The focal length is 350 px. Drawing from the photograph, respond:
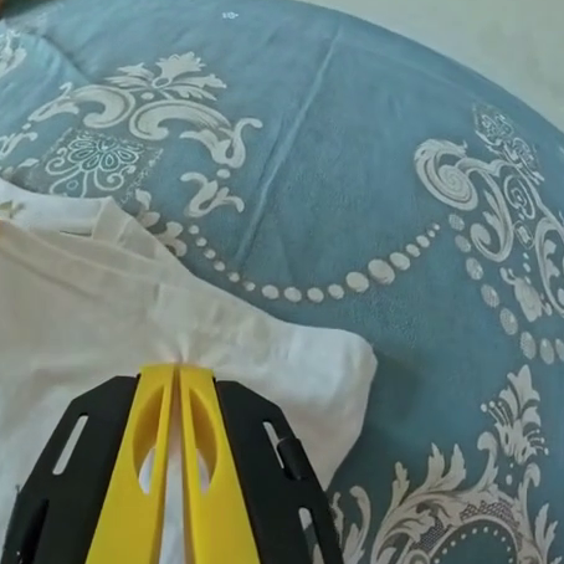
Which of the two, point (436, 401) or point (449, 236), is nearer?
point (436, 401)

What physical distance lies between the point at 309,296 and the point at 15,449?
0.781 ft

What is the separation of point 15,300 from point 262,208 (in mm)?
218

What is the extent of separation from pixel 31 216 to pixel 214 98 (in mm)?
240

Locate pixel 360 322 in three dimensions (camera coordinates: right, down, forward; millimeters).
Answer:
(59, 28, 261)

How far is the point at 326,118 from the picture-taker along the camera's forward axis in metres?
0.383

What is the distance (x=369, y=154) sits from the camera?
1.190 feet

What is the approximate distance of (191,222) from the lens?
28.7 cm

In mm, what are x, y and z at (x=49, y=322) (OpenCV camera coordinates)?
(-165, 22, 210)

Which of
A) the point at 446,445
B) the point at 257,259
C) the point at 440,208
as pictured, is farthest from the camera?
the point at 440,208

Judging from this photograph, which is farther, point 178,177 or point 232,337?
point 178,177

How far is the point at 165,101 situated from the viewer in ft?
1.216

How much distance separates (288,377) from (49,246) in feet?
0.707

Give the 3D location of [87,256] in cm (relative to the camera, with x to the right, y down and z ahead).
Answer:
(-14.6, -2.6, 24.0)

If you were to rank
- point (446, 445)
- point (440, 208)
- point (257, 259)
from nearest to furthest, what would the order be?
1. point (446, 445)
2. point (257, 259)
3. point (440, 208)

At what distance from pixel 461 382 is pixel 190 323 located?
8.21 inches

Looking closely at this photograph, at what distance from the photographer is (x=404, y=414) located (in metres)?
0.230

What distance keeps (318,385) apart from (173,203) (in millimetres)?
195

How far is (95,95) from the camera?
0.372m

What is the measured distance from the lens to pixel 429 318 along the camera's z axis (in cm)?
27.5

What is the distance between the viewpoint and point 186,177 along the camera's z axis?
31.4 centimetres

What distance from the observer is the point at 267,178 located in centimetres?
32.4

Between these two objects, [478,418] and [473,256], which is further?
[473,256]
